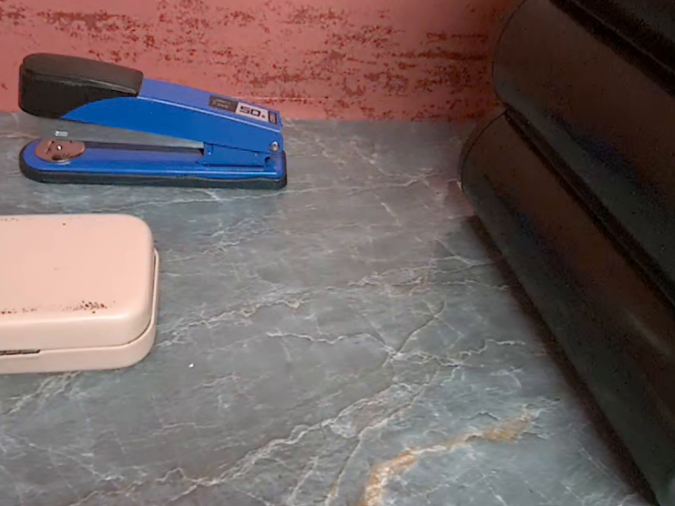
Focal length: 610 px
Q: Range to point [376, 451]? Report lengths in cm.
A: 24.0 centimeters.
Q: How far apart are point [262, 118] and point [261, 189] in real space, point to point? Report lengths in cm.
A: 3.9 centimeters.
Q: Between point [262, 118] and point [623, 420], which is at greater depth?
A: Point [262, 118].
Q: Please compare point [604, 144] and point [261, 189] and say which is nearer to the camera.
A: Point [604, 144].
Q: Depth to point [594, 136], please. Report lengths in cm.
A: 25.7 centimeters.
